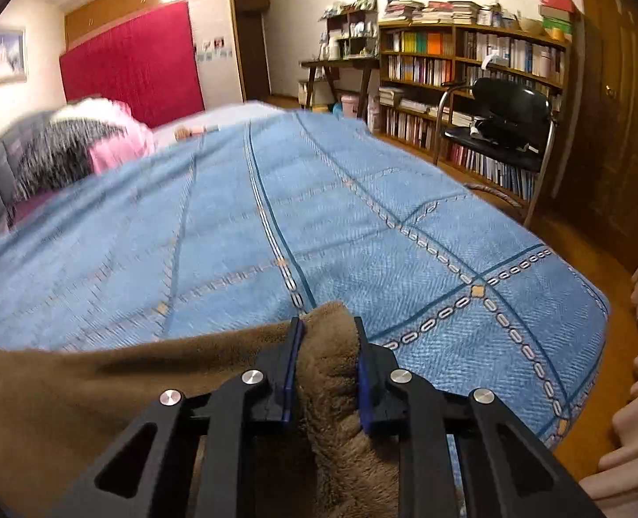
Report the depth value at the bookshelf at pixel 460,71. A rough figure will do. 138cm
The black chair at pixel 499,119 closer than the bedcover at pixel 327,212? no
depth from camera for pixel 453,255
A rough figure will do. 22cm
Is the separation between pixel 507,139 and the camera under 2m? yes
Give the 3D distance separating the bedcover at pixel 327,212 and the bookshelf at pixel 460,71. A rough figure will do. 192cm
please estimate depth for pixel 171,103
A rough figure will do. 260cm
